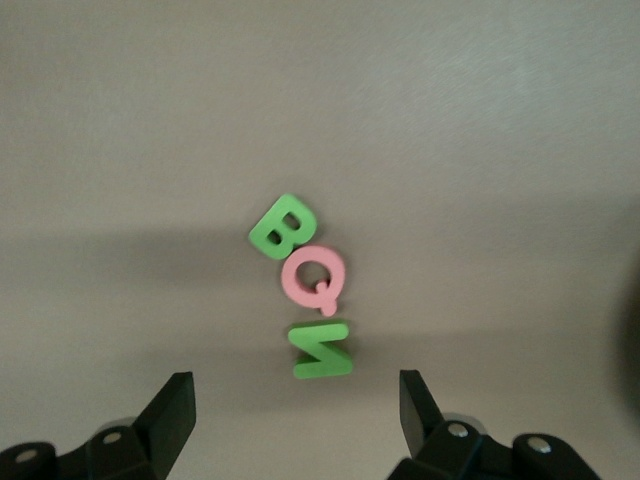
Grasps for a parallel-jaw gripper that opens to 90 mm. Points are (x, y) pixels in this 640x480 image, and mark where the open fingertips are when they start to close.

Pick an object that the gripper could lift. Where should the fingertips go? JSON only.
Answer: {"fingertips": [[285, 305], [340, 219]]}

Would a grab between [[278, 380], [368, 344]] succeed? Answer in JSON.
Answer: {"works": true}

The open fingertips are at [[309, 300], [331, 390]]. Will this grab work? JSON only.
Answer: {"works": false, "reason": "blocked"}

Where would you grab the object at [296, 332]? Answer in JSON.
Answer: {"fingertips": [[272, 352], [369, 340]]}

